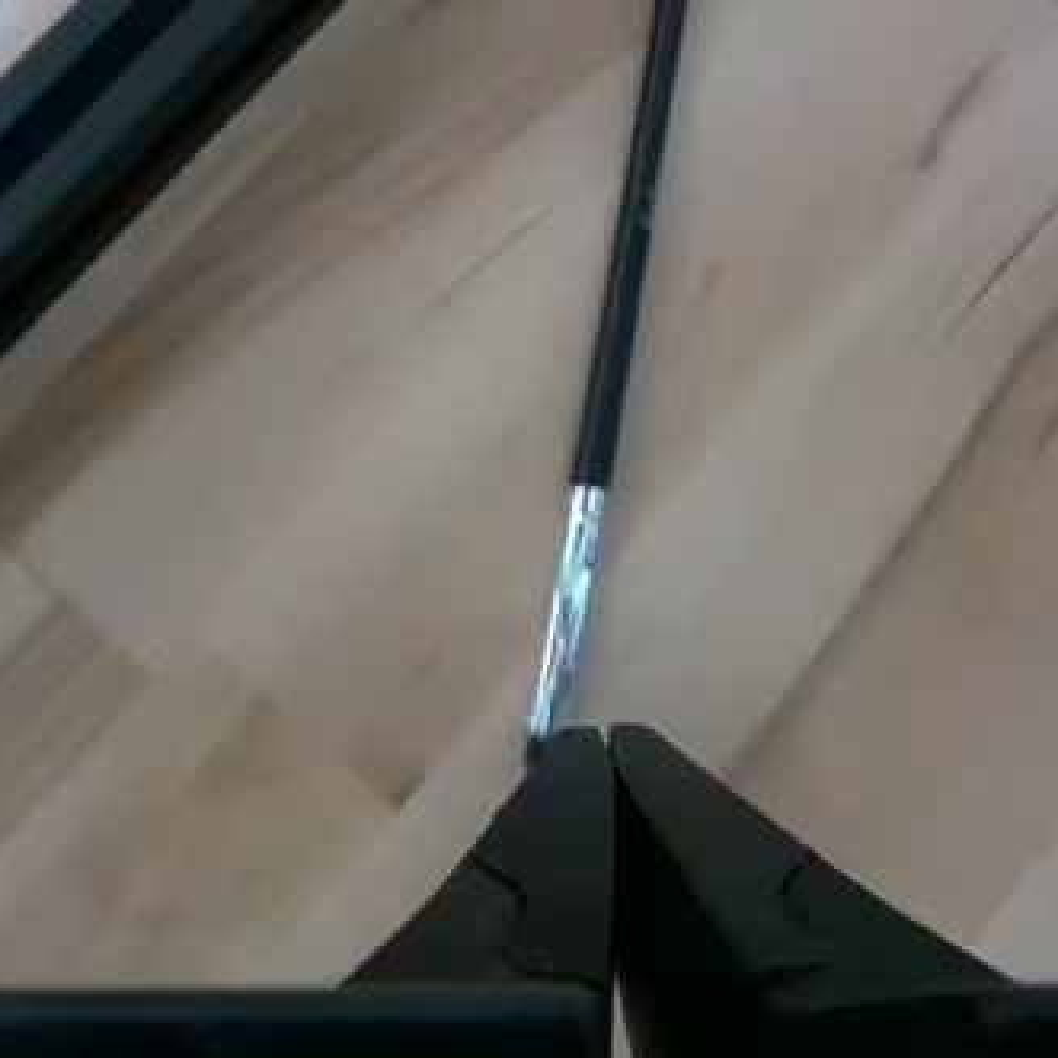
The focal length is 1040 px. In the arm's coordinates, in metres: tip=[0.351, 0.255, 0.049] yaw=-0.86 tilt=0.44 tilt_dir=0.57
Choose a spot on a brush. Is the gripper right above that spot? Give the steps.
Brush: pixel (618, 305)
Going straight down, the gripper lands at: (551, 732)
Gap right in the picture ≈ 0.011 m
Gap up in the picture ≈ 0.071 m
Picture right, in the arm's axes = (cos(yaw), sin(yaw)) = (cos(-0.86), sin(-0.86)) = (0.652, -0.758)
Picture up, in the arm's axes = (-sin(yaw), cos(yaw)) = (0.758, 0.652)
Move = gap right * picture right + gap up * picture up = 0.011 * (0.652, -0.758) + 0.071 * (0.758, 0.652) = (0.061, 0.038) m
Target = tip + move = (0.351, 0.255) + (0.061, 0.038) = (0.412, 0.293) m
Length of the move = sqrt(0.061^2 + 0.038^2) = 0.072 m
Lined up (within 0.02 m)? 0.072 >= 0.02, so no
